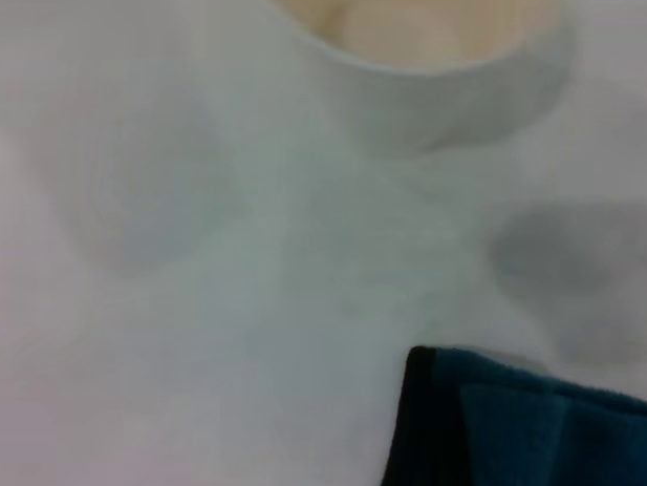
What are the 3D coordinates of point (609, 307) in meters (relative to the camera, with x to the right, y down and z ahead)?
(0.096, 0.021, 0.213)

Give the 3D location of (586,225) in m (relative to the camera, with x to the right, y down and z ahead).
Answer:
(0.090, -0.006, 0.218)

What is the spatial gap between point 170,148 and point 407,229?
0.088 meters

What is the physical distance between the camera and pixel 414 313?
0.707 ft

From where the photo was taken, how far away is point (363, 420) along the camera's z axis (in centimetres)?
21.1

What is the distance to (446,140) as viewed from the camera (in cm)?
22.2

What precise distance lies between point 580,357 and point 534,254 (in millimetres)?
37

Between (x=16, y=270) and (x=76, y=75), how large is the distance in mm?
71

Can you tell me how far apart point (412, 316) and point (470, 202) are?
0.045 m

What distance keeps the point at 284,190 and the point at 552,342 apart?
10.4cm

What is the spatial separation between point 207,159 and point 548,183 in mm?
119

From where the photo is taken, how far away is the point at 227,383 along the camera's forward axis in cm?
21.4

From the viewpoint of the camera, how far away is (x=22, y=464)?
21.2cm

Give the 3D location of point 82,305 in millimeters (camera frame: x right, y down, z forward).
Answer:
(-82, 21, 218)

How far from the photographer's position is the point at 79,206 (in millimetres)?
222

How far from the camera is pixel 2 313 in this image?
0.714ft

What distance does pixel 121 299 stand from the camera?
218mm

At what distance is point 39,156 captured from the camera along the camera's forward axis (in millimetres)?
224
